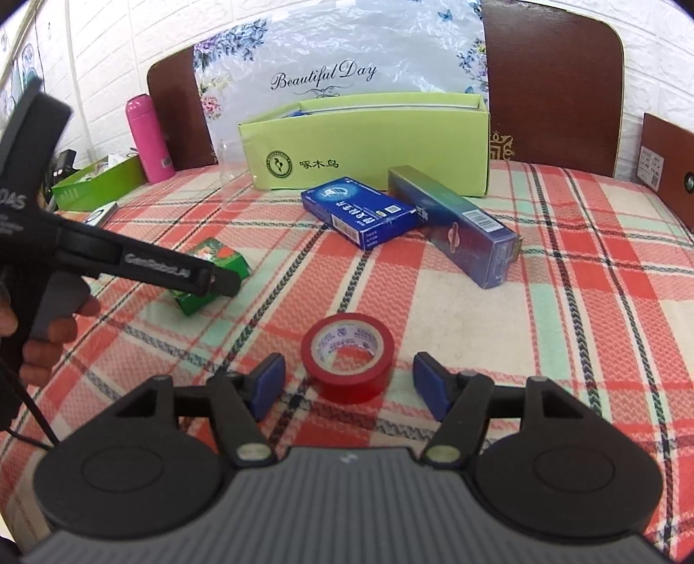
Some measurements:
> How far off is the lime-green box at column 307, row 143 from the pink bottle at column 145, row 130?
Looks like 42.5 cm.
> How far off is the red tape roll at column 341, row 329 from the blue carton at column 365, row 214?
Looks like 13.4 cm.
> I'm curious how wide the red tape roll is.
About 4.1 cm.
